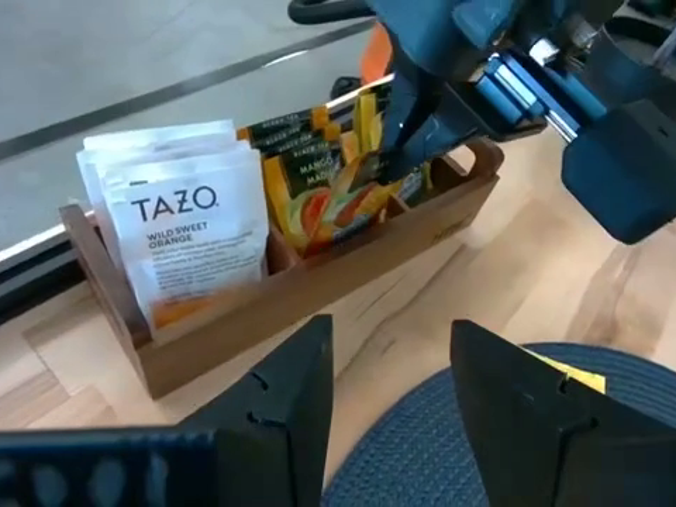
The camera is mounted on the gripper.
**Question:** Am I right that the surface at x=116, y=41 is closer to the camera than the wooden tray at x=327, y=288, or not?
**Answer:** No

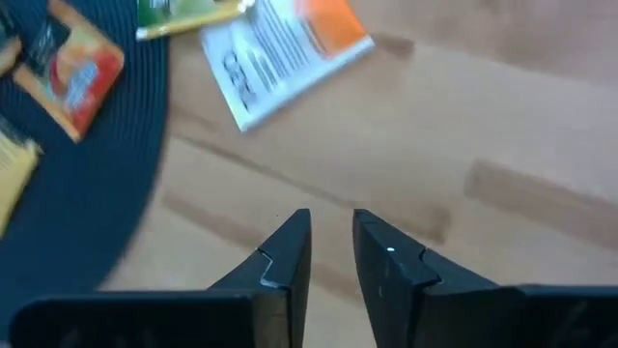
**Question:** Am I right that the white-and-orange packet at x=282, y=50 is closer to the camera than the surface at x=506, y=156, or not?
**Answer:** No

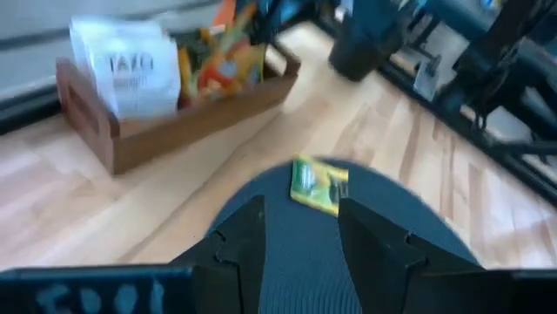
**Question:** Am I right that the surface at x=499, y=178 is closer to the camera than the surface at x=252, y=226, or not?
**Answer:** No

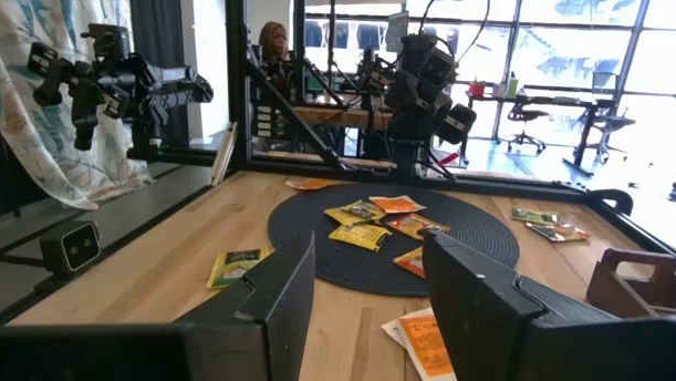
**Question:** Am I right that the surface at x=586, y=112 is closer to the camera than the surface at x=199, y=278, or not?
**Answer:** No

